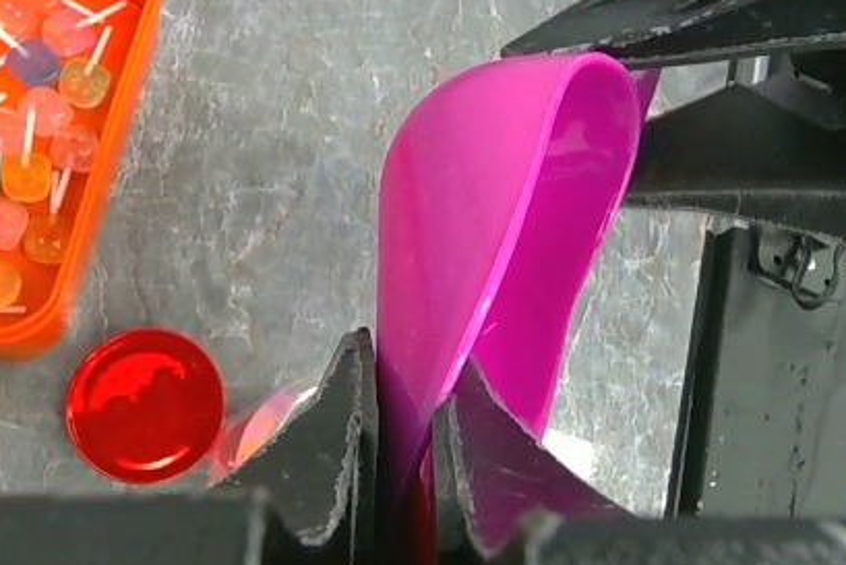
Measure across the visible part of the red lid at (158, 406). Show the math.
Actual size: about 6.4 cm
Edge pixels: (67, 406), (224, 406)
Size in the image = 224 - 67 = 157 px
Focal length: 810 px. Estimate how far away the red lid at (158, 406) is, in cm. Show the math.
Distance from the camera = focal length * actual size / size in the image = 810 * 6.4 / 157 = 33.0 cm
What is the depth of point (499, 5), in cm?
48.3
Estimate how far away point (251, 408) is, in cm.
36.9
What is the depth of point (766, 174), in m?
0.182
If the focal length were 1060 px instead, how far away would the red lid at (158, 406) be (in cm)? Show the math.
Distance from the camera = focal length * actual size / size in the image = 1060 * 6.4 / 157 = 43.2 cm
